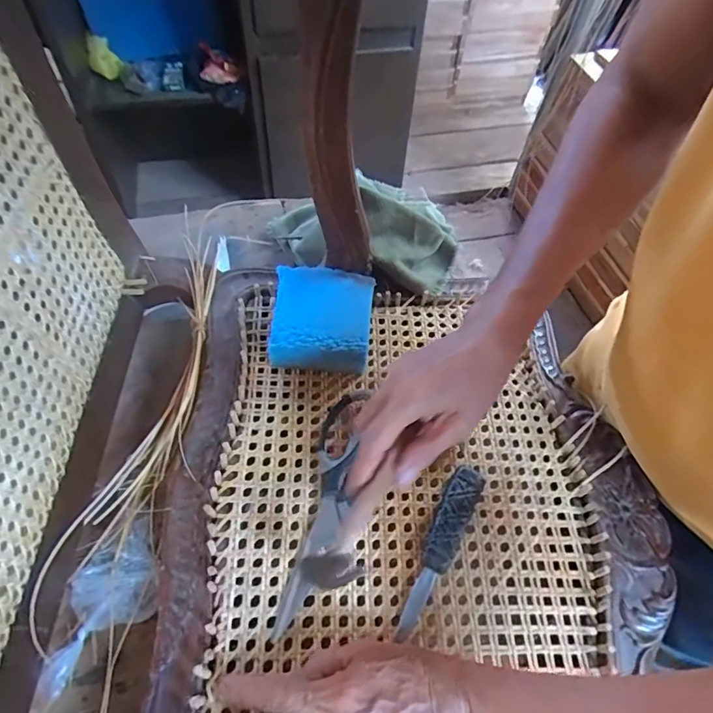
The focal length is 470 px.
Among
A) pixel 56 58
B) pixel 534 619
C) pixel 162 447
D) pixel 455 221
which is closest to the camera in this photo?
pixel 534 619

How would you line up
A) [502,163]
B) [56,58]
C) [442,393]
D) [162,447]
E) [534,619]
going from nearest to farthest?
[442,393] → [534,619] → [162,447] → [56,58] → [502,163]

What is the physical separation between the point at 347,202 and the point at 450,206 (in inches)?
57.65

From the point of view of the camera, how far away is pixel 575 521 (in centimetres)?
41.8

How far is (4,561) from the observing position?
1.010 feet

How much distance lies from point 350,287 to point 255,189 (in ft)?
4.949

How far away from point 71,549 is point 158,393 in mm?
163

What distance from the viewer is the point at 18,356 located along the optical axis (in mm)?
322

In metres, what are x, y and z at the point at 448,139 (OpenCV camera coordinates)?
(0.382, -0.901, 1.957)

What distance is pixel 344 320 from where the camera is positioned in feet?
1.430

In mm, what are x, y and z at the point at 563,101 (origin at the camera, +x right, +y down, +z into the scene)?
(637, -783, 1452)

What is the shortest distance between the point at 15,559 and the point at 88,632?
0.296 feet

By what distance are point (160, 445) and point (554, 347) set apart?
0.409m

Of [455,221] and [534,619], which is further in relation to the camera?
[455,221]

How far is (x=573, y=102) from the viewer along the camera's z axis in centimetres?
145.1

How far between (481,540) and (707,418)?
0.194m

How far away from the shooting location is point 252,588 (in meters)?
0.357

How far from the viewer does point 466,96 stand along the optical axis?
210.2cm

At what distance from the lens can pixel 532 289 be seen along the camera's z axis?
1.167 feet

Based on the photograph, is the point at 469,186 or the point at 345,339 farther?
the point at 469,186

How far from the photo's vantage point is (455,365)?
342 mm

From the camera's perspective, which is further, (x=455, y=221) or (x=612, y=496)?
(x=455, y=221)

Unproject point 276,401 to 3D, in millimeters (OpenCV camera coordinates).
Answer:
(-75, 42, 439)
